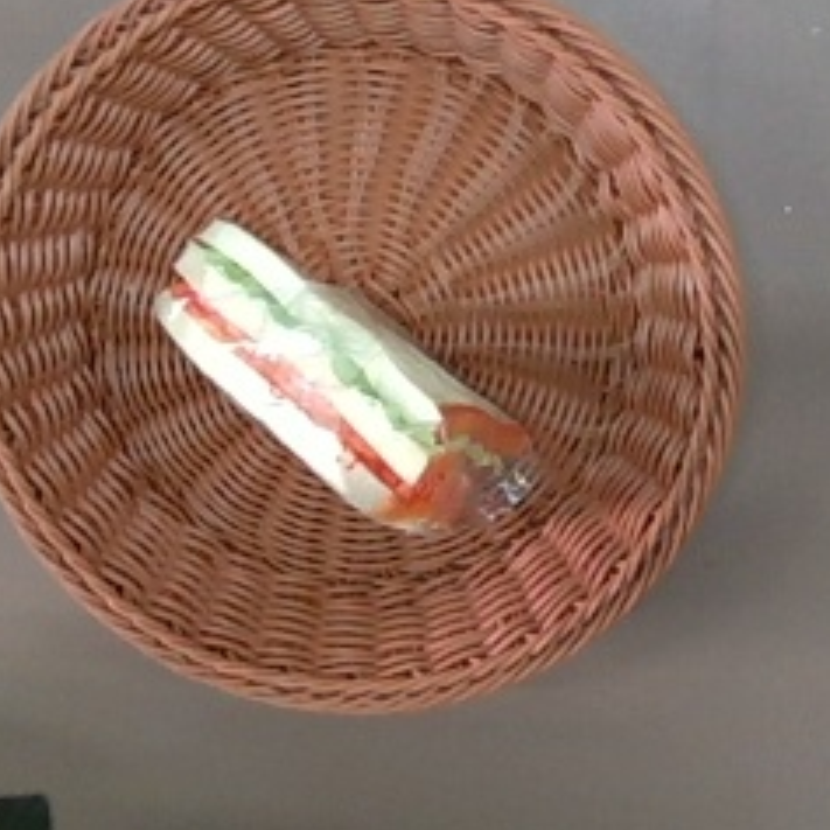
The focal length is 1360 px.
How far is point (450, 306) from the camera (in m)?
0.548
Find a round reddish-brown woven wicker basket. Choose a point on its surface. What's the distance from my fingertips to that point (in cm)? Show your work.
Where the fingertips would meet: pixel (445, 745), depth ≈ 16.3 cm
Round reddish-brown woven wicker basket: pixel (85, 120), depth ≈ 49.9 cm
Forward = object depth - fingertip depth = 49.9 - 16.3 = 33.6 cm
Right of the fingertips ≈ -15.7 cm
Down from the fingertips ≈ -12.2 cm
Total distance = √(forward² + right² + down²) = √(33.6² + (-15.7)² + (-12.2)²) = 39.0 cm
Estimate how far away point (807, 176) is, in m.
0.549
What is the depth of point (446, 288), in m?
0.547
